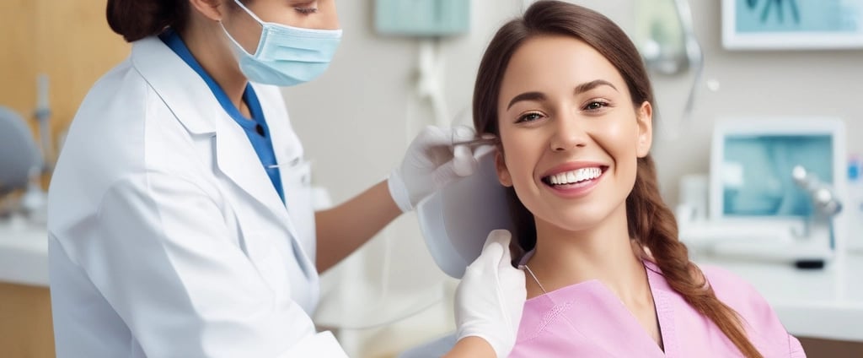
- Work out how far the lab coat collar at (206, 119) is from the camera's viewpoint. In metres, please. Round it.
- ~1.7 m
